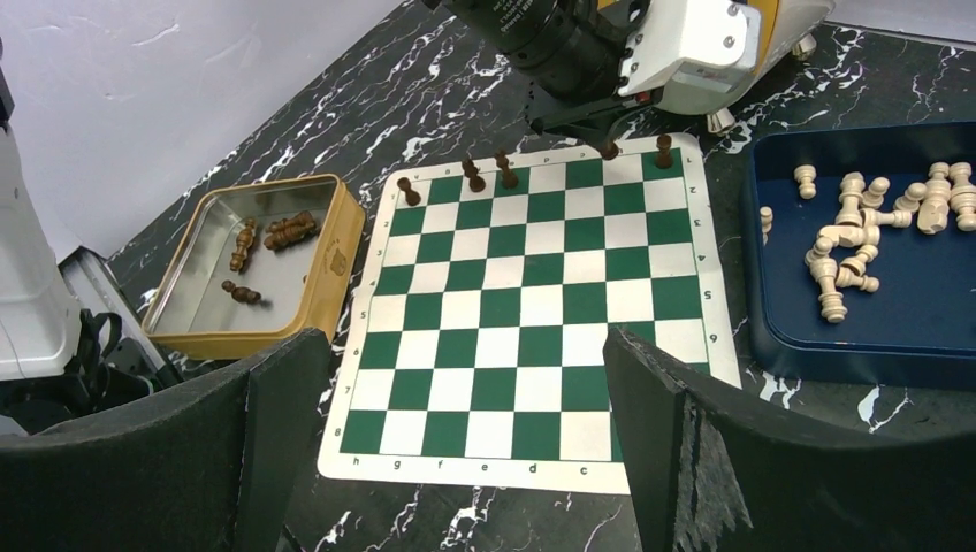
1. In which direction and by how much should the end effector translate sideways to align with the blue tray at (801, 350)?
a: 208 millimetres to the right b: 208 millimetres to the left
a
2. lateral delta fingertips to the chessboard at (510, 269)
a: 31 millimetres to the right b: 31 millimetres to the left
a
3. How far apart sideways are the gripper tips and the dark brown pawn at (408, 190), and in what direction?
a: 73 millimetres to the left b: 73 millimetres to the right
a
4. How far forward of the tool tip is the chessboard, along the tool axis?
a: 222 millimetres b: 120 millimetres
a
